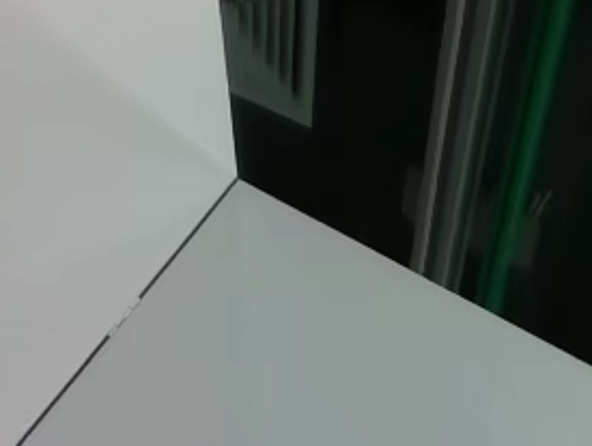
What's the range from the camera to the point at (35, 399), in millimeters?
approx. 984 mm
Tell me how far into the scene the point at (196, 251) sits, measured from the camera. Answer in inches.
approx. 43.7 in
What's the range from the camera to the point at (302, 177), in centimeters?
approx. 359.7 cm
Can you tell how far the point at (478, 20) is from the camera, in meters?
approx. 2.513 m
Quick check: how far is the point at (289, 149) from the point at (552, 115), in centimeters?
approx. 89.2 cm
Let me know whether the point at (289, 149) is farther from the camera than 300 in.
no
